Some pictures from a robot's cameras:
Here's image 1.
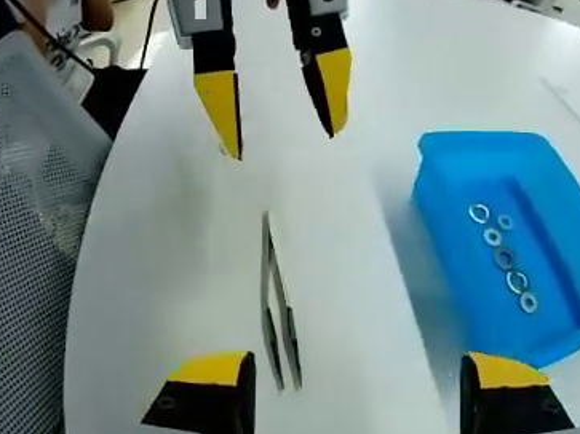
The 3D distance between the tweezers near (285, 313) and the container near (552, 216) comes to 21.5 centimetres.
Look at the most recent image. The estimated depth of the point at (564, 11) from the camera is 191.4 centimetres.
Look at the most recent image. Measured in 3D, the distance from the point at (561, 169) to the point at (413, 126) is 14.6 centimetres.
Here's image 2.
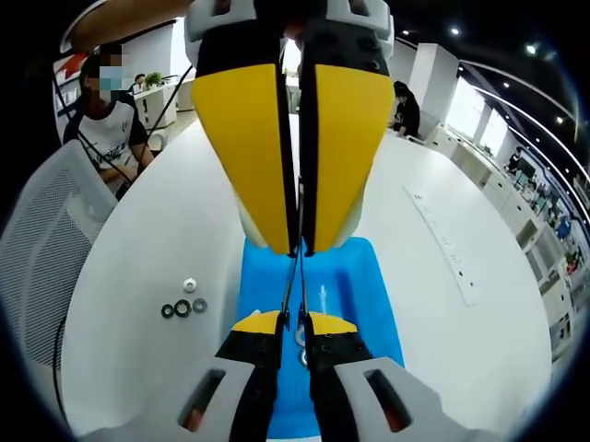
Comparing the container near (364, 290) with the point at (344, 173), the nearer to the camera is the point at (344, 173).
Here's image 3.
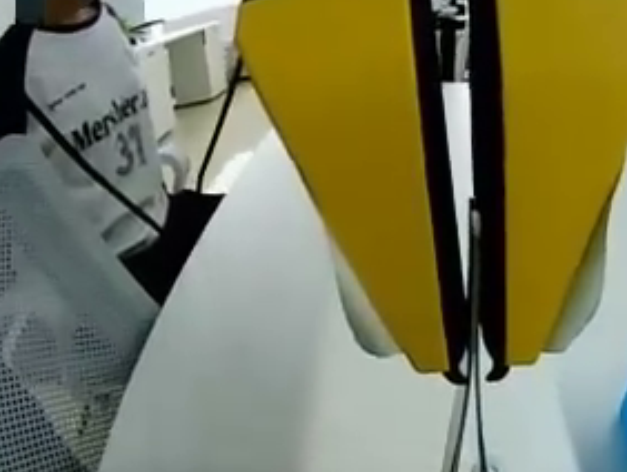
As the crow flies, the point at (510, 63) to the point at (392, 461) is 17.9 centimetres.
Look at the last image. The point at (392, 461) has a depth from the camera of 18.2 centimetres.
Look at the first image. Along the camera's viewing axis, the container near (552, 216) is 20.7 centimetres out.
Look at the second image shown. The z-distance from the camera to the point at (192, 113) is 288.9 centimetres.
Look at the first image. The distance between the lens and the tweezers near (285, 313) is 19.6 centimetres.
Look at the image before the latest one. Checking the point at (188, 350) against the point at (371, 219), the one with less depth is the point at (188, 350).
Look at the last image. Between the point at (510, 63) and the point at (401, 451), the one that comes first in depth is the point at (510, 63).
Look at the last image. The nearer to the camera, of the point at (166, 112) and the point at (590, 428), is the point at (590, 428).
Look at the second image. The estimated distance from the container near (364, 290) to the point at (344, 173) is 16.1 centimetres.
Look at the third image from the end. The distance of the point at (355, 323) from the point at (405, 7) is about 60.5 centimetres.
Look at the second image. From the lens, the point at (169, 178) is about 29.4 centimetres away.
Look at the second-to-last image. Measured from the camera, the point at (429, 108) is 267.3 centimetres away.
